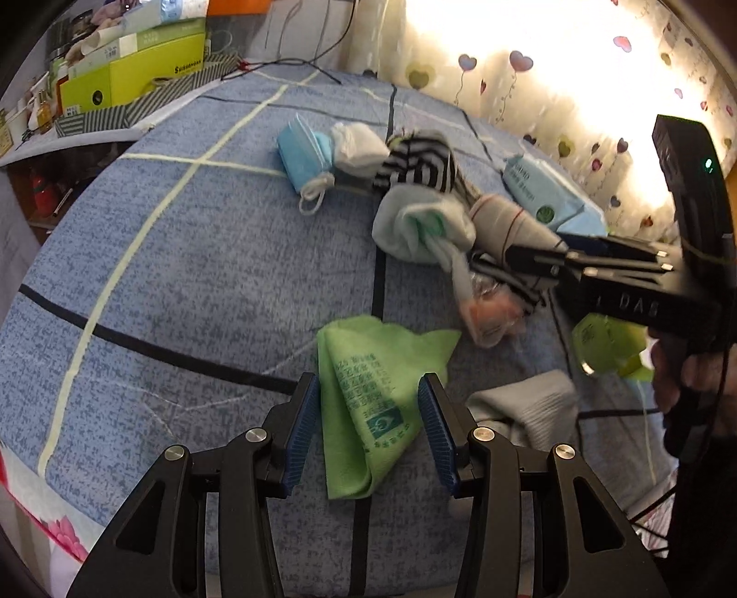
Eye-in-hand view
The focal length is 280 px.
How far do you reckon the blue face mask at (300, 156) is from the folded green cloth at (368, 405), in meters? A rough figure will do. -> 0.18 m.
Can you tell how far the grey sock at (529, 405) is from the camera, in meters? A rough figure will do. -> 0.11 m.
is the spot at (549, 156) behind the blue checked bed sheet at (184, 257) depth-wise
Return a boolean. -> True
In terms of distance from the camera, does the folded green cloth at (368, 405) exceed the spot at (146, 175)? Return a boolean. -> False
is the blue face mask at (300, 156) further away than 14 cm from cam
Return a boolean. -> True
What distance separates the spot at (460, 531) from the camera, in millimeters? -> 101 mm.
